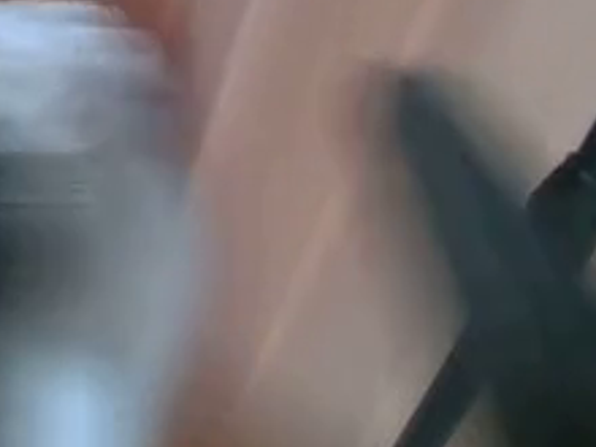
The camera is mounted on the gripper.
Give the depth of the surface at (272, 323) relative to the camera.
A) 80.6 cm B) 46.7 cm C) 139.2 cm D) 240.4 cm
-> A
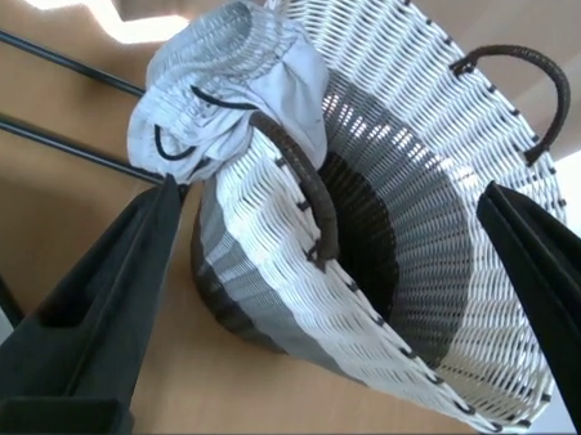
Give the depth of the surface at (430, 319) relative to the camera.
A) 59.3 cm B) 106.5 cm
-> A
